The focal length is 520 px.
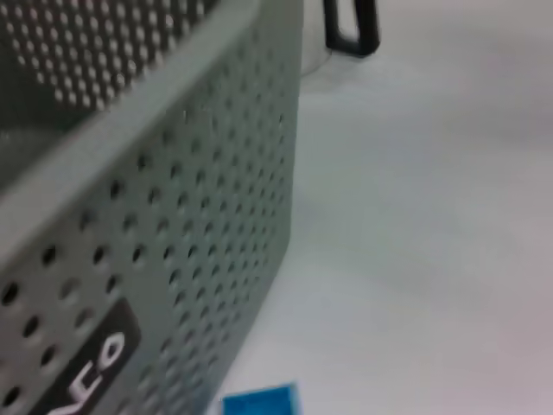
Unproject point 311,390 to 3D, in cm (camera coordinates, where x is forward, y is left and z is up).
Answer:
(23.5, -1.8, -8.0)

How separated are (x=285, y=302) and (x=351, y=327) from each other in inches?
1.38

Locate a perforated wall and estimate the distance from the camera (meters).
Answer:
(174, 217), 0.141 meters

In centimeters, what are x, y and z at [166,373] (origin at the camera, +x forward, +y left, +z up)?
(16.5, 3.3, -5.1)

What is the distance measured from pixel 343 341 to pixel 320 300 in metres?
0.025

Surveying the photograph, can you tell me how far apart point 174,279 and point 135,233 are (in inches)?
1.23

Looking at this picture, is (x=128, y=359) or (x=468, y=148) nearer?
(x=128, y=359)

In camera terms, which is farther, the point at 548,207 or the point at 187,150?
the point at 548,207

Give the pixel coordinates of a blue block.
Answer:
[260, 403]

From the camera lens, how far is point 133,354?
0.469 feet

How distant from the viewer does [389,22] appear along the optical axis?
1.556ft

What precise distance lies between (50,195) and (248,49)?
0.086 m

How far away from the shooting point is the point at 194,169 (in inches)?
5.71

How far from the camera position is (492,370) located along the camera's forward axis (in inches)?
9.45

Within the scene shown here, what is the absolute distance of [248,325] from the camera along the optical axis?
23.6 centimetres

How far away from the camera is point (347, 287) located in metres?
0.273

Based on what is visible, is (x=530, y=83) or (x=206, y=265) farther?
(x=530, y=83)

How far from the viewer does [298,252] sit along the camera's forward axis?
0.291 m

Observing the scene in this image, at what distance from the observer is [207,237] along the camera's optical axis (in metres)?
0.168
